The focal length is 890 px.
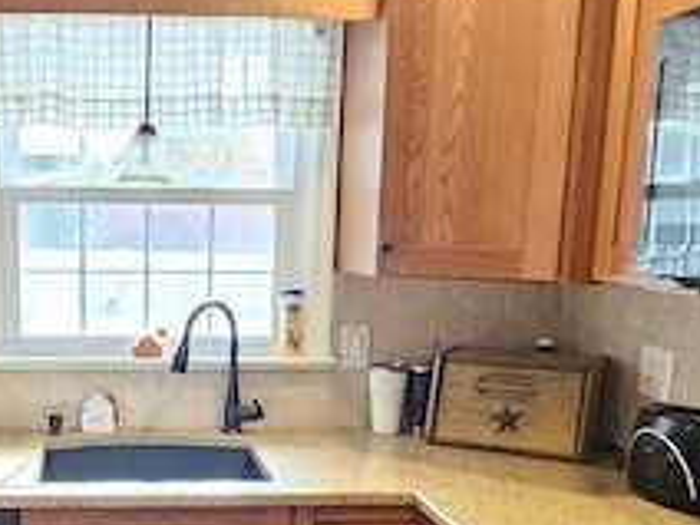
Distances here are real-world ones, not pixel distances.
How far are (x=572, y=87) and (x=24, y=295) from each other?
1472 mm

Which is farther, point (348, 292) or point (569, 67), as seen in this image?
point (348, 292)

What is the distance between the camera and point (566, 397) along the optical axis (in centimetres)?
232

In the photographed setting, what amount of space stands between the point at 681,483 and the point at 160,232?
1.44m

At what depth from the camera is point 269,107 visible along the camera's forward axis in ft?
8.12

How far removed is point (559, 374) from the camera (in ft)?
7.71

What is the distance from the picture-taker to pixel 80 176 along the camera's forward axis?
247cm

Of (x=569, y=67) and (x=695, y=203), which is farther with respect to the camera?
(x=569, y=67)

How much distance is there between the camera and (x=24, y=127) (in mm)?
2352

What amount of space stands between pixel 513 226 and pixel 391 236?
0.27 m

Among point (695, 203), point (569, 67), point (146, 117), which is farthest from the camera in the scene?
point (146, 117)

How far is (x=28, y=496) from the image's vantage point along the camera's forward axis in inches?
69.3

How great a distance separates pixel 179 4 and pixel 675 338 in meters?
1.36

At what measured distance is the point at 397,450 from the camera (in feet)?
7.64

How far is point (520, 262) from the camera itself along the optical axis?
2.07m

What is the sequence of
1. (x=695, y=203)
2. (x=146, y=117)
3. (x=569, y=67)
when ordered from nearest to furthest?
(x=695, y=203) → (x=569, y=67) → (x=146, y=117)

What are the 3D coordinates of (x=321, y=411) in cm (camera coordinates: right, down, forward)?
(-9, 42, 253)

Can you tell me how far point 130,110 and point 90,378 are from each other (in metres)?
0.73

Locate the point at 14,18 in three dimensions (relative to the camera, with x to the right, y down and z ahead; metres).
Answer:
(-0.87, -0.64, 2.28)

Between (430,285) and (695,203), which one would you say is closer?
(695,203)

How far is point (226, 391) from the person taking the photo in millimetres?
2451

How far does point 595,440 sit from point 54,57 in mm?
1700

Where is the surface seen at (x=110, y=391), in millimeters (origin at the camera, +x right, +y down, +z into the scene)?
(-666, 354, 2389)
